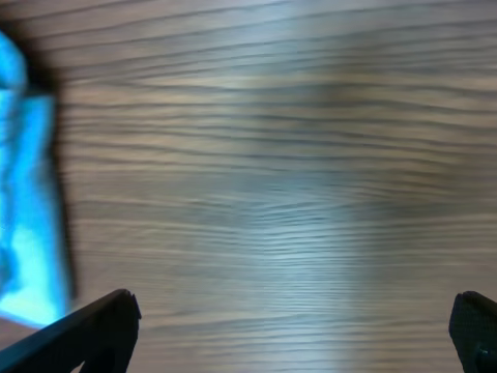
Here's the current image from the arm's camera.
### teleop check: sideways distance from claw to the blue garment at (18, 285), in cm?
left 17.1

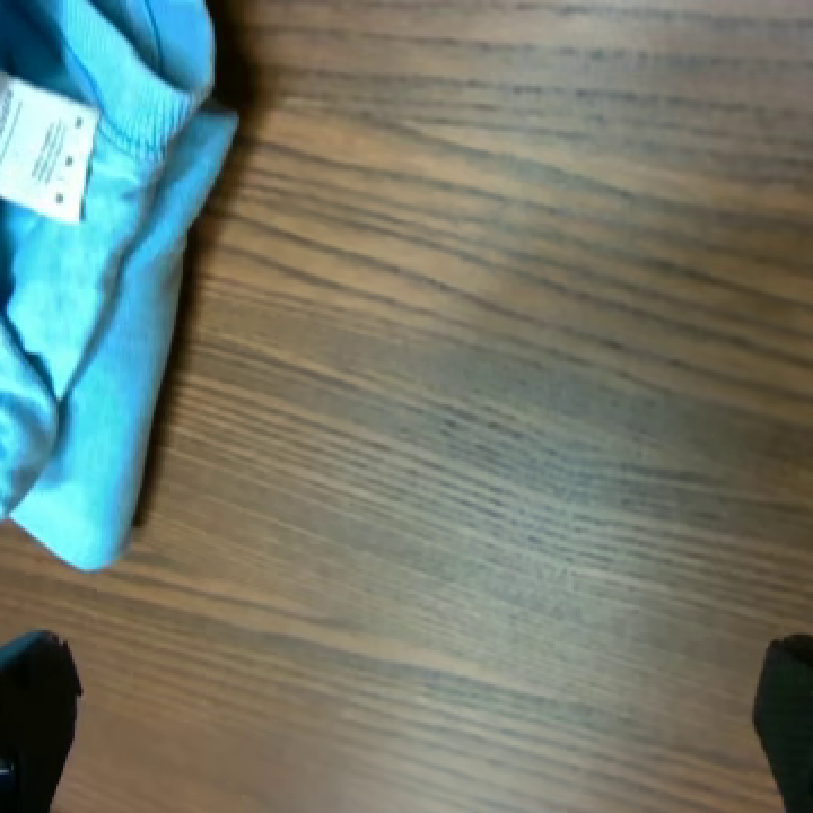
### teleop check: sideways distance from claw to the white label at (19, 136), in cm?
left 9.3

